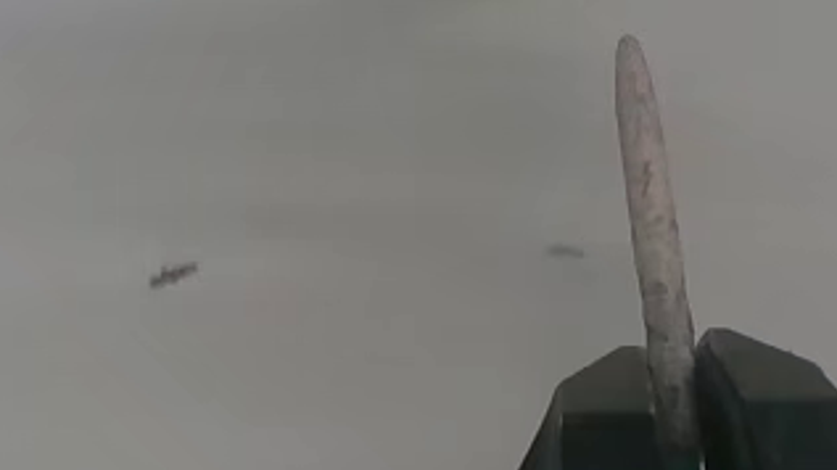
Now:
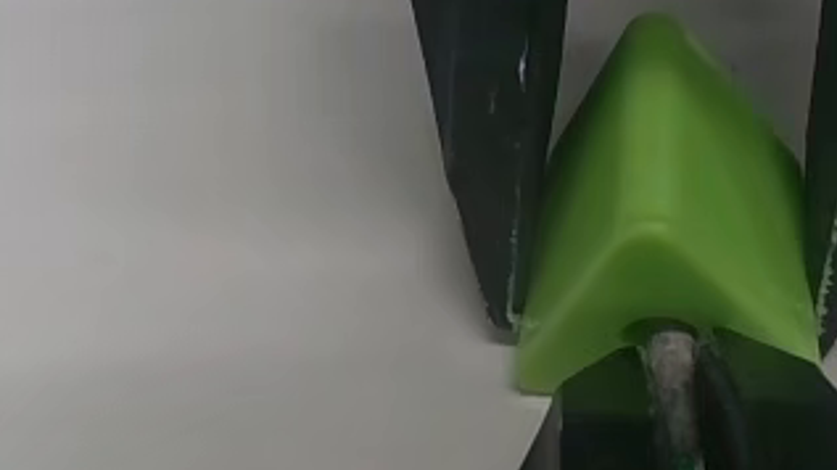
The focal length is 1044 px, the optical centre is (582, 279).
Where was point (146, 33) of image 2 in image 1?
out of view
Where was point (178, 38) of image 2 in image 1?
out of view
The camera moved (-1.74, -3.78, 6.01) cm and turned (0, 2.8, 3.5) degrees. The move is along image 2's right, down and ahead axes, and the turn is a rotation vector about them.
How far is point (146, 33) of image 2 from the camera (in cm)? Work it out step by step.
Match in image 1: out of view, so can't triangulate
Depth ≈ 13.6 cm
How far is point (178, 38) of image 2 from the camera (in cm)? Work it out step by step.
Match in image 1: out of view, so can't triangulate
Depth ≈ 13.6 cm
